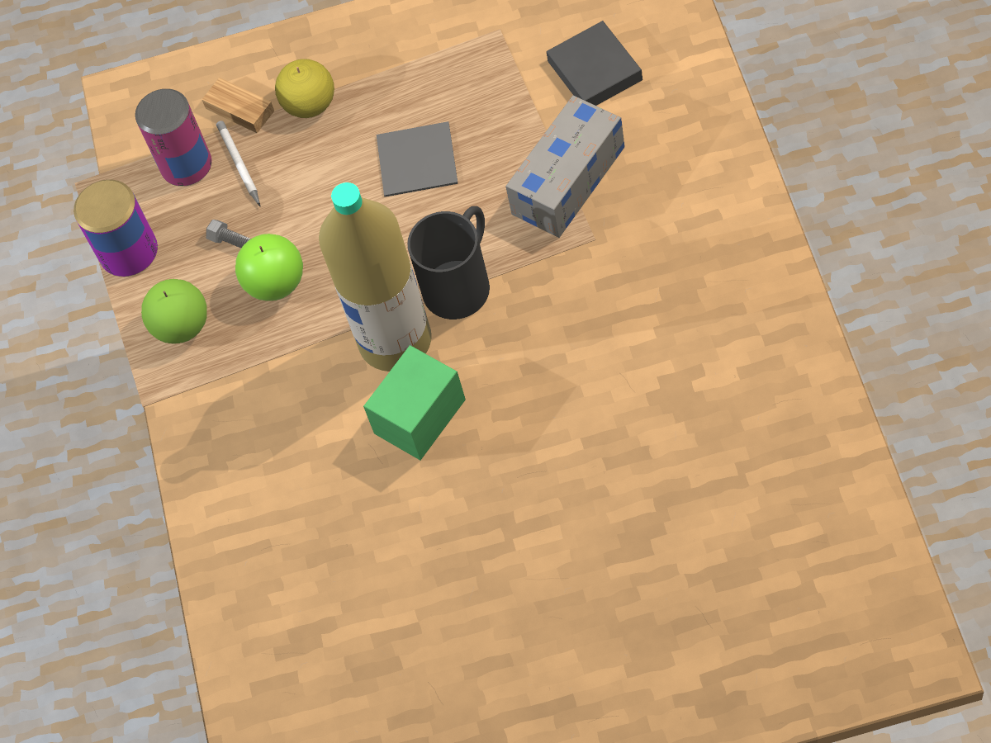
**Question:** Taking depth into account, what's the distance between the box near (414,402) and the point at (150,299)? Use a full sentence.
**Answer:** The segment joining the box near (414,402) and the point at (150,299) has a length of 0.35 m.

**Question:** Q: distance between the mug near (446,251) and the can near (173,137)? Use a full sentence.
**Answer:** The distance separating the mug near (446,251) and the can near (173,137) is roughly 0.36 m.

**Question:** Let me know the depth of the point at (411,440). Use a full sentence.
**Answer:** The camera is separated from the point at (411,440) by 2.31 m.

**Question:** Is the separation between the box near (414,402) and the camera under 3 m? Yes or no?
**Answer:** Yes.

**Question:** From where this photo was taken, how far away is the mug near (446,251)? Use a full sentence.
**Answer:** The depth of the mug near (446,251) is 2.45 m.

